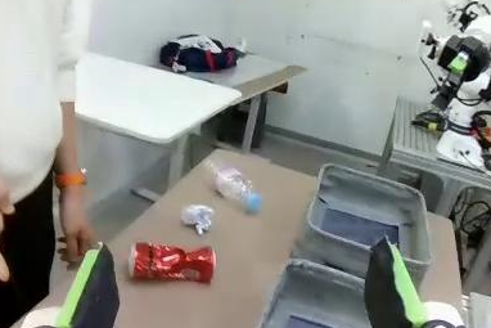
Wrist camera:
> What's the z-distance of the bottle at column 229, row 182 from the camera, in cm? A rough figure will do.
Roughly 92 cm.
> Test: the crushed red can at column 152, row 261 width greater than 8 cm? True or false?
false
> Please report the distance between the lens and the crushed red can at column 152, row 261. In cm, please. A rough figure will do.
It's about 65 cm away.
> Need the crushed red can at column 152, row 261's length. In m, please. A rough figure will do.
I'd say 0.13 m.
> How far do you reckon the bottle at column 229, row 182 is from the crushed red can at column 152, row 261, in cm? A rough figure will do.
About 31 cm, straight-line.
